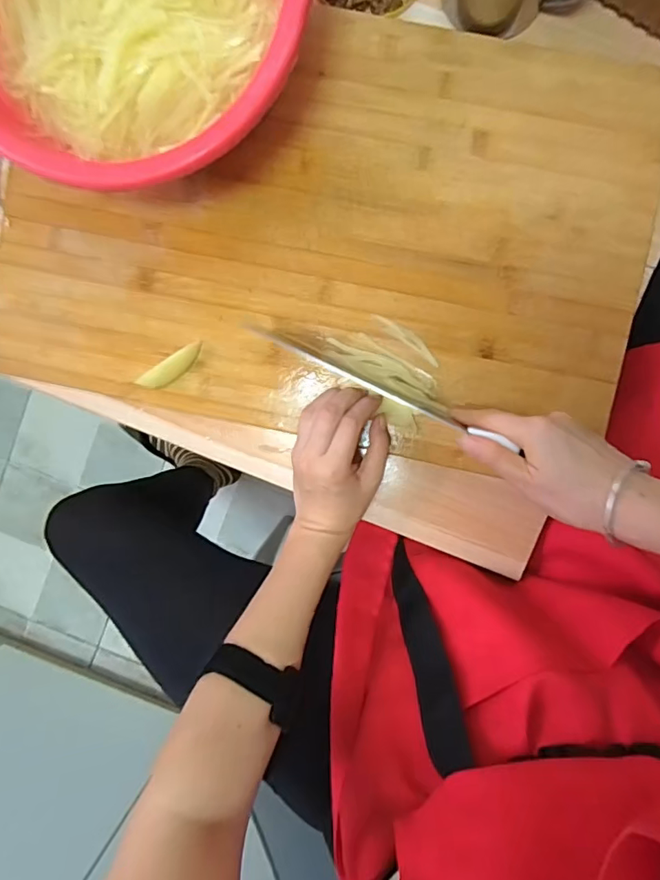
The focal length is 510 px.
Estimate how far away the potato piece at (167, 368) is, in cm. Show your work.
Endpoints: (137, 385), (200, 342)
Real size: about 6.5 cm
Apparent size = sqrt((200 - 137)^2 + (385 - 342)^2) = 76 px
Distance = focal length * real size / apparent size = 510 * 6.5 / 76 = 43.6 cm
